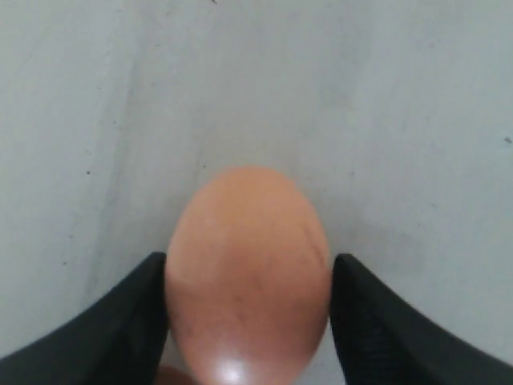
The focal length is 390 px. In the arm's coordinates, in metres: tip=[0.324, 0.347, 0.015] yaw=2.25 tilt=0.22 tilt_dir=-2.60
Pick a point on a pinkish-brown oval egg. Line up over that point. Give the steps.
Pinkish-brown oval egg: at (247, 265)
Going straight down, the gripper lands at: (253, 281)
Offset right in the picture ~ -0.003 m
Offset up in the picture ~ 0.014 m
Picture right, in the arm's axes = (cos(yaw), sin(yaw)) = (cos(2.25), sin(2.25)) = (-0.628, 0.778)
Picture up, in the arm's axes = (-sin(yaw), cos(yaw)) = (-0.778, -0.628)
Move = offset right * picture right + offset up * picture up = -0.003 * (-0.628, 0.778) + 0.014 * (-0.778, -0.628) = (-0.009, -0.011) m
Goal = tip + move = (0.324, 0.347) + (-0.009, -0.011) = (0.315, 0.336) m
Length of the move = sqrt((-0.009)**2 + (-0.011)**2) = 0.014 m
Already lined up (within 0.02 m)? 0.014 < 0.02, so yes
